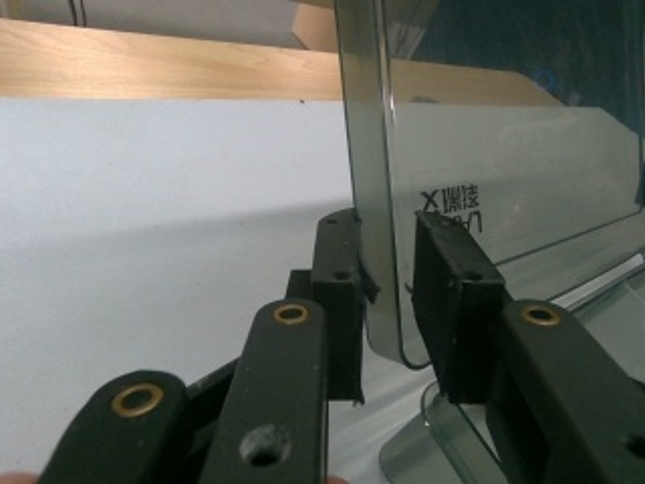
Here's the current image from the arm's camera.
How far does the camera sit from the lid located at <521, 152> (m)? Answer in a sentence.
The lid located at <521, 152> appears at a camera distance of 0.173 metres.
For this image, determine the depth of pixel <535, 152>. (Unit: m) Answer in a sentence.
Pixel <535, 152> sits 0.177 metres from the camera.
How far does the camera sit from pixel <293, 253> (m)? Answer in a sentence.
The z-distance from the camera to pixel <293, 253> is 0.162 metres.
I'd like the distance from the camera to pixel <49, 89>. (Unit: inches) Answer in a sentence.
Seen from the camera, pixel <49, 89> lies at a depth of 8.3 inches.
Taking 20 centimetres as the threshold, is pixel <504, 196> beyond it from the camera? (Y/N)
N
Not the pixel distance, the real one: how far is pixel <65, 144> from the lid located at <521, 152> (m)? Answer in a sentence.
A string stretched from pixel <65, 144> to the lid located at <521, 152> would measure 0.173 metres.
